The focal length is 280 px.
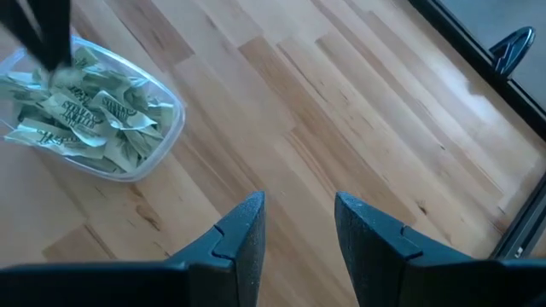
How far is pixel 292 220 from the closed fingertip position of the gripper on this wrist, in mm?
180

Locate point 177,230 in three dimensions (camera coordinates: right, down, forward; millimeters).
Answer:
(-93, 71, 256)

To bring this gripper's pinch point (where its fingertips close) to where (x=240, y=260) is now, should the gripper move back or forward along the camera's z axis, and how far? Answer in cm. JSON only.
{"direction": "back", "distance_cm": 4.5}

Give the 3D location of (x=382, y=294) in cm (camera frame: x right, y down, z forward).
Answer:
(2.6, 3.5, 6.9)

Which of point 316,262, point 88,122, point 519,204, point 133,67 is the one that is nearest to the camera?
point 88,122

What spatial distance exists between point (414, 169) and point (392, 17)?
0.226m

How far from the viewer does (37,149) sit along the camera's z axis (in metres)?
0.251

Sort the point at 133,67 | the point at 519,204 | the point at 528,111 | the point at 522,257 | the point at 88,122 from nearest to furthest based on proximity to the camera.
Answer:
the point at 88,122
the point at 133,67
the point at 522,257
the point at 519,204
the point at 528,111

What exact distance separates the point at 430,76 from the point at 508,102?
0.126m

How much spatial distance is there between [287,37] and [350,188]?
7.93 inches

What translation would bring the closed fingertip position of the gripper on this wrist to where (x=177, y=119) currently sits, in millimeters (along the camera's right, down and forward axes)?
(-101, -49, 142)

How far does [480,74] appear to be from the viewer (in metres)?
0.401

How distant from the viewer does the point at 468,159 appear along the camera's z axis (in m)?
0.352

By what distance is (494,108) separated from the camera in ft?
1.273

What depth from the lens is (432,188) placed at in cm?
32.9

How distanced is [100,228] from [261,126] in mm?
180

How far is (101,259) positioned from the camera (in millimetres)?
236

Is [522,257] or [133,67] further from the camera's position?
[522,257]

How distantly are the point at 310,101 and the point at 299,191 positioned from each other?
10.9 centimetres

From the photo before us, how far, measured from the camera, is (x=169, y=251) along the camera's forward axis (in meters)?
0.249

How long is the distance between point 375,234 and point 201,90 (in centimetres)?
27.1

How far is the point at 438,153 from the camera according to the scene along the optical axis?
1.133 feet

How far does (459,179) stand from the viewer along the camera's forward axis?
0.340 metres

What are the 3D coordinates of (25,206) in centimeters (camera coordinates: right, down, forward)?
(-21.7, 4.6, 23.6)

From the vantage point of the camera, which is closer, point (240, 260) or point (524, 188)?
point (240, 260)

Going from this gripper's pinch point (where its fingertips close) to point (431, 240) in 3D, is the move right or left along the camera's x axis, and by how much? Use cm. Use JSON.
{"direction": "right", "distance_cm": 2.7}

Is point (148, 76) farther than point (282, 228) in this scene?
No
